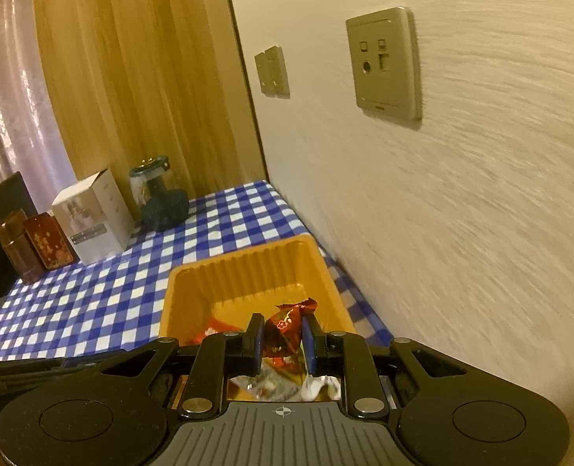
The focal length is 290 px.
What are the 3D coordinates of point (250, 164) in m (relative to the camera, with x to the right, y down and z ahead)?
(-0.097, -0.184, 0.773)

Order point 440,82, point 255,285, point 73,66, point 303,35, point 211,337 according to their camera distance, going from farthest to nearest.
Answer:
1. point 73,66
2. point 255,285
3. point 303,35
4. point 440,82
5. point 211,337

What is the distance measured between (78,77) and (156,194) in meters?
0.385

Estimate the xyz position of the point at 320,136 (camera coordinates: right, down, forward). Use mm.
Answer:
(44, -126, 368)

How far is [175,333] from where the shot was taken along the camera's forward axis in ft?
1.034

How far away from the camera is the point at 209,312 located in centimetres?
40.5

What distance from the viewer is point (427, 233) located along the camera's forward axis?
0.216 metres

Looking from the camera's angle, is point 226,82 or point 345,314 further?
point 226,82

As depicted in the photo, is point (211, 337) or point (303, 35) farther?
point (303, 35)

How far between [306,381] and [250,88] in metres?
0.666

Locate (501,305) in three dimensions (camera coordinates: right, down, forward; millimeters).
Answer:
(139, 44, 149)

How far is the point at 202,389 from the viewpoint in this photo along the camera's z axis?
0.197ft

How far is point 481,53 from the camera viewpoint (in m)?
0.108

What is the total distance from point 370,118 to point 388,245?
4.99 inches

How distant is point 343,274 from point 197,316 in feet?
0.723

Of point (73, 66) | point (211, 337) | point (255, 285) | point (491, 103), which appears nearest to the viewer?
point (211, 337)

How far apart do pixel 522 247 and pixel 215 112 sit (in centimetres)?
70.3

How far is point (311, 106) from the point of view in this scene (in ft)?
1.186

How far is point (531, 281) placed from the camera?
121 millimetres

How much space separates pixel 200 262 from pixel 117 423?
37.8cm

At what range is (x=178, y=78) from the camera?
60.5cm

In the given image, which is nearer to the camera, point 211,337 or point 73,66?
point 211,337

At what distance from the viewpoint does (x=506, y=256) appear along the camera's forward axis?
13.9 centimetres
